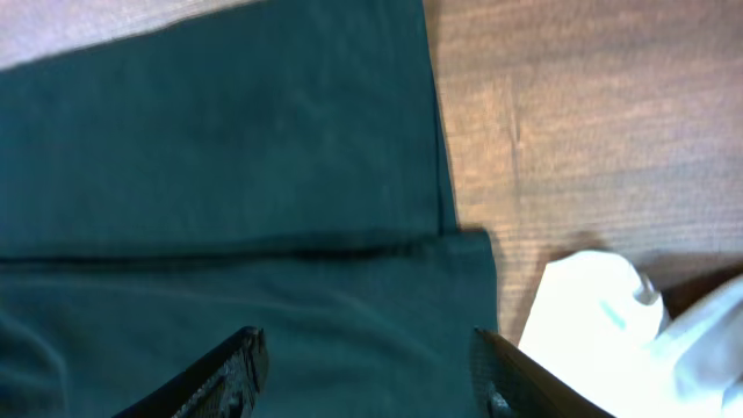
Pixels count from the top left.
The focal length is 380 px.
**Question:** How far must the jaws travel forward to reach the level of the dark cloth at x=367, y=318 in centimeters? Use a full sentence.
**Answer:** The forward offset of the dark cloth at x=367, y=318 from the gripper's fingertips along the gripper's axis is 9.4 cm.

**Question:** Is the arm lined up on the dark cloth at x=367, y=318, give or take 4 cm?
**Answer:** no

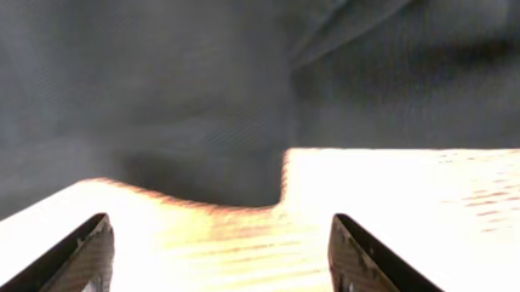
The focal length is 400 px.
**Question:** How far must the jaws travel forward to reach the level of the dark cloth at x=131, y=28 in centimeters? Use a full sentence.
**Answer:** The forward offset of the dark cloth at x=131, y=28 from the gripper's fingertips along the gripper's axis is 5.2 cm.

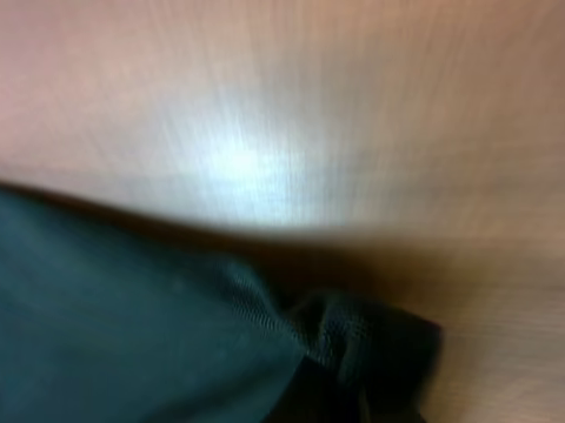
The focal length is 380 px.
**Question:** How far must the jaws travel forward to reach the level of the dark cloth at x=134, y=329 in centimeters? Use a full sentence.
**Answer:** The forward offset of the dark cloth at x=134, y=329 from the gripper's fingertips along the gripper's axis is 6.5 cm.

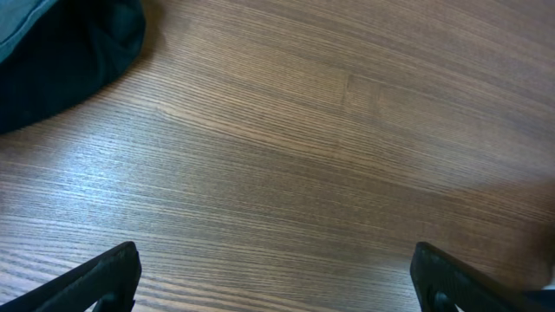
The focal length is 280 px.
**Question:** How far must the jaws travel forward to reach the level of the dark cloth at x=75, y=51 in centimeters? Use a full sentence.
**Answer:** The forward offset of the dark cloth at x=75, y=51 from the gripper's fingertips along the gripper's axis is 14.5 cm.

